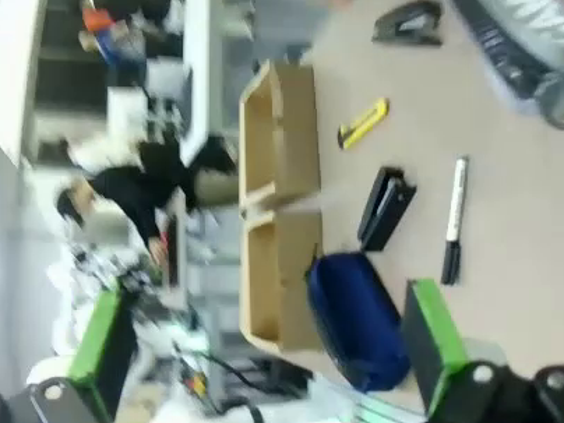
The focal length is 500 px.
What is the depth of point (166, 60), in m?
5.323
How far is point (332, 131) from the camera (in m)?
0.826
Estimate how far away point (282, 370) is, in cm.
286.8
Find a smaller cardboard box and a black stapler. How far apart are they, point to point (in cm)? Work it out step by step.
Smaller cardboard box: pixel (284, 240), depth ≈ 82.8 cm
Black stapler: pixel (392, 194), depth ≈ 60.5 cm
Gap across the image ≈ 14.7 cm
Depth gap = 82.8 - 60.5 = 22.3 cm
Straight-line distance = √(gap across the image² + depth gap²) = √(14.7² + 22.3²) = 26.7 cm
